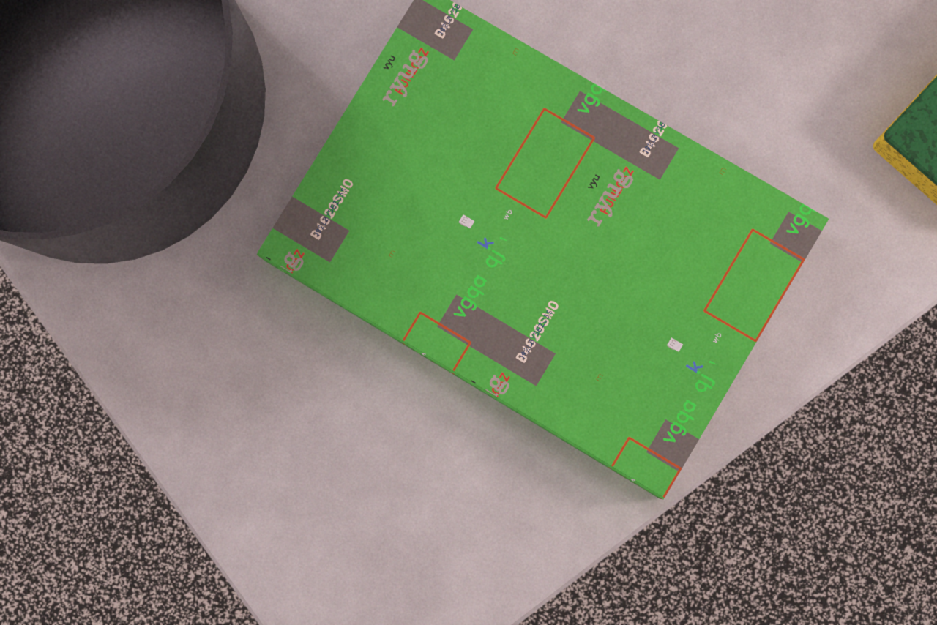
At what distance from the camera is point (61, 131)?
72.8cm

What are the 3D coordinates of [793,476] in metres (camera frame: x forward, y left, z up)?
(1.430, -0.315, -0.159)

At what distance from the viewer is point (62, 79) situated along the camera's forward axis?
28.79 inches

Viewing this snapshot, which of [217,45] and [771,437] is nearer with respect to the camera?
[217,45]

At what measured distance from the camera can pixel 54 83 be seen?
2.399 ft

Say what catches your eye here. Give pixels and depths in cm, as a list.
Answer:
- book [543,241]: 69.3 cm

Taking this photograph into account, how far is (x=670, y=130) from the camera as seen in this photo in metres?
0.696

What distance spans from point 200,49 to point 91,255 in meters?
0.119

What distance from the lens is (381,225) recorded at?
69.7cm

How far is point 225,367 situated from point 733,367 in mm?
243

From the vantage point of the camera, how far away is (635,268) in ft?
2.264

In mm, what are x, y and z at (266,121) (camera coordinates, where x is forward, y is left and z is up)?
(729, 100, 95)

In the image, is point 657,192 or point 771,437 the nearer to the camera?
point 657,192

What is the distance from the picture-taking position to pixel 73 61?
73.2 centimetres

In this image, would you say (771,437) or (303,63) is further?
(771,437)

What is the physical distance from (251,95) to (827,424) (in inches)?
35.27

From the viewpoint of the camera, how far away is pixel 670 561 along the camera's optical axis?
1427 millimetres

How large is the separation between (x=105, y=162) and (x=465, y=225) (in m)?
0.183
